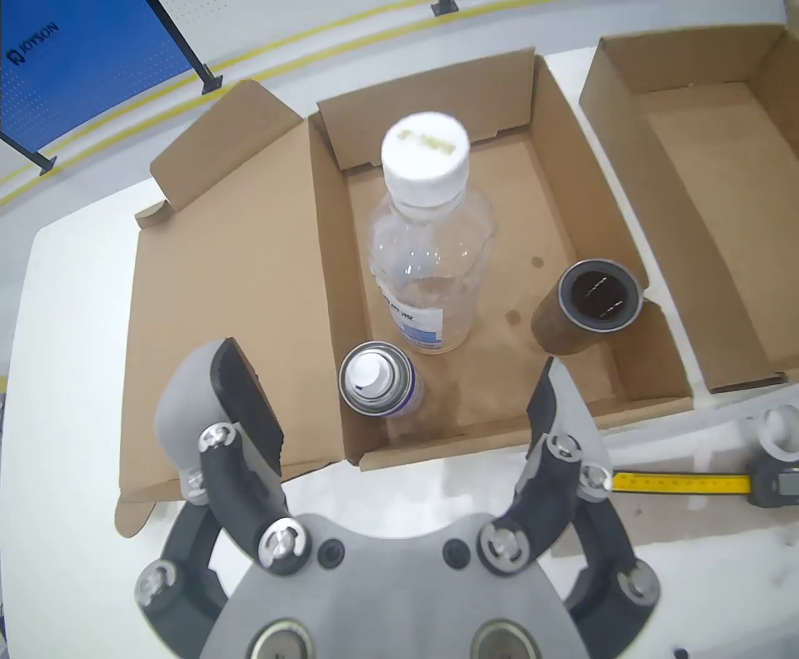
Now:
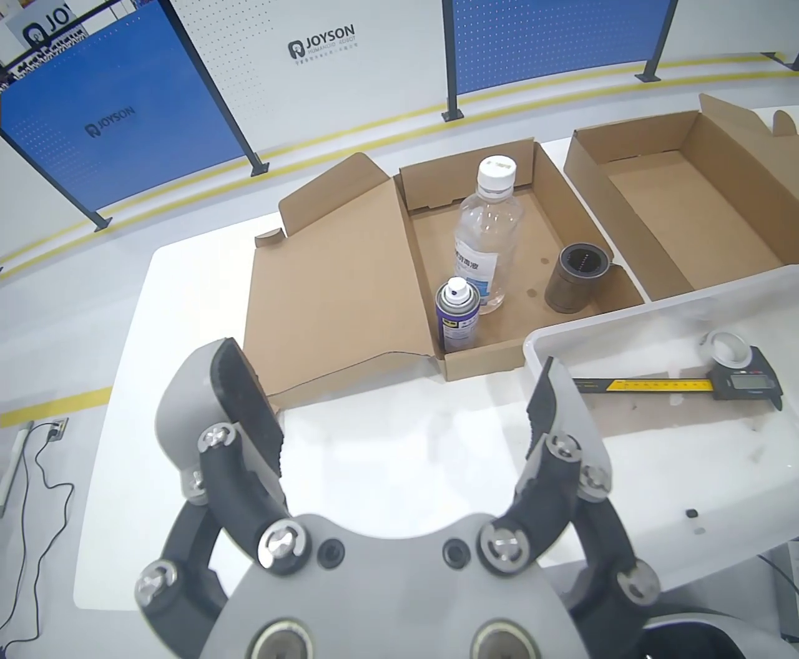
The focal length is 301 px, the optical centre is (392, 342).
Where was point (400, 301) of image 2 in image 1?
[302, 353]
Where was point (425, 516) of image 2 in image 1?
hidden
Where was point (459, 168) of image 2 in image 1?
[413, 100]
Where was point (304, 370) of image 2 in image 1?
hidden
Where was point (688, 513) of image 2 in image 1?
[676, 653]
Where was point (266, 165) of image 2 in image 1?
[218, 78]
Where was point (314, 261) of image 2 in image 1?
[203, 259]
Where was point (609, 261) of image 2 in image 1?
[640, 295]
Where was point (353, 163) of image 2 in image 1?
[243, 99]
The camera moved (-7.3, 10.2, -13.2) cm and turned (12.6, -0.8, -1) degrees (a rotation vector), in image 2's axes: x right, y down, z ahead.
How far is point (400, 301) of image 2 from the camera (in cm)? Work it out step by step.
Same point in image 1: (302, 353)
Lens distortion: small
Without the rotation = (302, 353) rotated by (-12.6, 0.8, 1) degrees = (303, 419)
Parallax in y = 419 - 301 = 118 px
Pixels from centre = 419 - 342 = 77 px
Depth = (focal length * move down - pixels from centre * move ahead) / parallax = (301 * 10.2 - 77 * (-13.2)) / 118 = (3070.2 - (-1016.4)) / 118 = 4086.6 / 118 = 34.6 cm
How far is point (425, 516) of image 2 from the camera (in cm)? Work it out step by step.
Same point in image 1: hidden, so can't triangulate
Estimated depth ~ 29.7 cm
